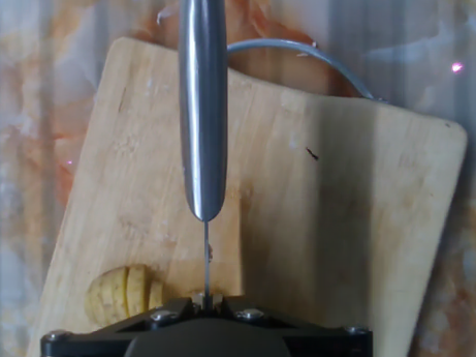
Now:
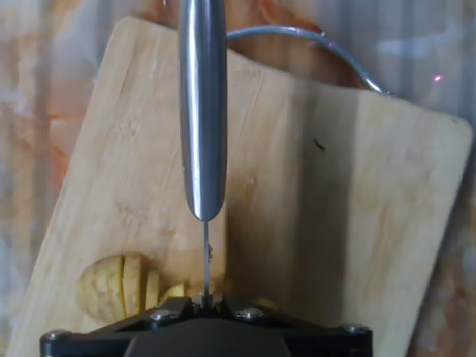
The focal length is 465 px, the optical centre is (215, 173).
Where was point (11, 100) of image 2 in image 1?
[18, 122]
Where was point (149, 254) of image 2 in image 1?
[152, 265]
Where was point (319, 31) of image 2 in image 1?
[310, 41]
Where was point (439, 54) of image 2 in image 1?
[431, 57]
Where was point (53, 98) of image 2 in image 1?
[57, 119]
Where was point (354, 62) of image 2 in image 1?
[346, 71]
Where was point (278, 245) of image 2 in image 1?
[276, 253]
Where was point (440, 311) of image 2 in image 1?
[441, 314]
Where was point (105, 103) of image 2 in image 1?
[105, 122]
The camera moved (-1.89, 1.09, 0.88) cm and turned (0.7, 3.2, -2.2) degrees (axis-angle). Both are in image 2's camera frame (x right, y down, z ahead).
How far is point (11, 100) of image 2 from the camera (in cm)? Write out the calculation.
In image 1: (18, 122)
Lens distortion: small
Without the rotation = (18, 122) rotated by (-0.7, -3.2, 2.2) degrees = (-11, 118)
Shift in x = -11 − 11 = -22 px
Pixels from centre = -11 − 215 = -226 px
Depth = (focal length × move right − pixels from centre × move ahead) / shift = (465 × (-1.89) − (-226) × 0.88) / (-22) = (-878.85 − (-198.88)) / (-22) = -679.97 / (-22) = 30.9 cm
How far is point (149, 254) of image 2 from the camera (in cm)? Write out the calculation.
In image 1: (152, 265)
Lens distortion: small
Without the rotation = (152, 265) rotated by (-0.7, -3.2, 2.2) degrees = (121, 269)
Shift in x = 121 − 149 = -28 px
Pixels from centre = 121 − 215 = -94 px
Depth = (focal length × move right − pixels from centre × move ahead) / shift = (465 × (-1.89) − (-94) × 0.88) / (-28) = (-878.85 − (-82.72)) / (-28) = -796.13 / (-28) = 28.4 cm
